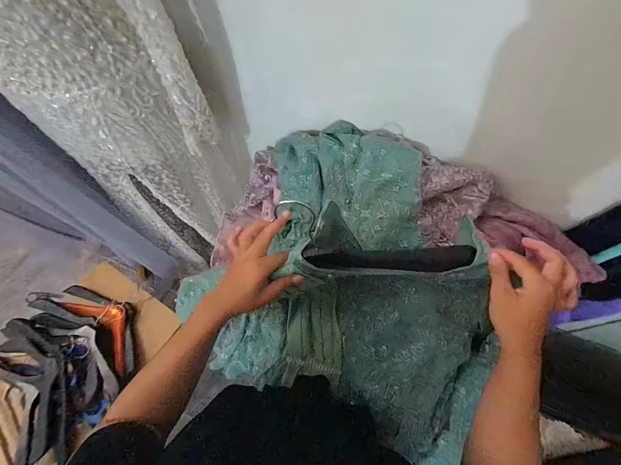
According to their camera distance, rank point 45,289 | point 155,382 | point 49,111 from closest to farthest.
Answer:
1. point 155,382
2. point 49,111
3. point 45,289

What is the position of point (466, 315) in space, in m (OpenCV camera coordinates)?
(0.263, 0.140, 0.490)

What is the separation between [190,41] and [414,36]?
1.350 feet

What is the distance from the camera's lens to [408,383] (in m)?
0.499

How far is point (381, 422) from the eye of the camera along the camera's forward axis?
507mm

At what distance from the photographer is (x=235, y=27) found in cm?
49.6

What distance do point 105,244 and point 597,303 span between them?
5.089 ft

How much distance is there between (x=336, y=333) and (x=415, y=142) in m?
0.375

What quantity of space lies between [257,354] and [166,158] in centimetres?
43.3

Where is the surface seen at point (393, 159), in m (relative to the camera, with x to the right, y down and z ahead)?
(0.143, -0.127, 0.505)

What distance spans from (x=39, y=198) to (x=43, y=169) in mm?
125

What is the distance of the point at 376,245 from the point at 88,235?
3.605 ft

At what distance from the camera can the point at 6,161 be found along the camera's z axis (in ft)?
2.239

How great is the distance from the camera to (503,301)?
0.348 m

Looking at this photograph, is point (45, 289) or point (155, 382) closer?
point (155, 382)

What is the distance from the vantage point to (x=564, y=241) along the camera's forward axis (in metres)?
0.536

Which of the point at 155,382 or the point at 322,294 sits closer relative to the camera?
the point at 155,382

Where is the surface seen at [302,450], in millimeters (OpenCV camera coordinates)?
(-14, 375, 501)

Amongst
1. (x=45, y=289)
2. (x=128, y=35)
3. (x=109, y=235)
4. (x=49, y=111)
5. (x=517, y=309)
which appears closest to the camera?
(x=517, y=309)

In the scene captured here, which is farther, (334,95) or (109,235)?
(109,235)

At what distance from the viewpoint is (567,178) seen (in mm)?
493

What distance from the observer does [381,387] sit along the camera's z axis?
507 millimetres

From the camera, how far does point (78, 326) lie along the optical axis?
3.257 ft
